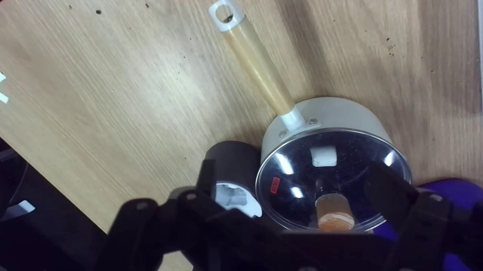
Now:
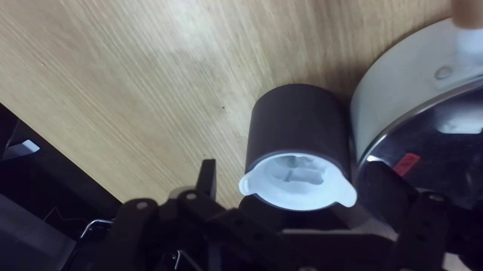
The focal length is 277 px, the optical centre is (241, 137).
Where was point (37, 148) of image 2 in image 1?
[33, 208]
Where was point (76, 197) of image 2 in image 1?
[68, 257]
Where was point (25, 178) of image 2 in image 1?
[17, 240]
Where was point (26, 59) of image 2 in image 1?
[54, 133]
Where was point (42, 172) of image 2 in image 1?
[35, 233]
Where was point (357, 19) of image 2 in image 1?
[253, 103]
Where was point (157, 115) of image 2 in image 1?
[141, 166]
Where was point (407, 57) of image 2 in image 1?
[278, 124]
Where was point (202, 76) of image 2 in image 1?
[169, 139]
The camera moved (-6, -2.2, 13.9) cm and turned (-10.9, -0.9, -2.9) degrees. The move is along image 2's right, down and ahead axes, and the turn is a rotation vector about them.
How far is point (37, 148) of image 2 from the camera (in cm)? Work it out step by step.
Same point in image 1: (33, 208)
Lens distortion: small
Without the rotation = (33, 208) rotated by (10.9, 0.9, 2.9) degrees = (43, 143)
Shift in x = 43 - 37 = 6 px, too small to triangulate
Depth ≈ 173.9 cm
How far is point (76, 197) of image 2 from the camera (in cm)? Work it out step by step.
Same point in image 1: (68, 257)
Lens distortion: small
Without the rotation = (68, 257) rotated by (10.9, 0.9, 2.9) degrees = (79, 190)
Shift in y = 190 - 197 = -7 px, too small to triangulate
Depth ≈ 210.6 cm
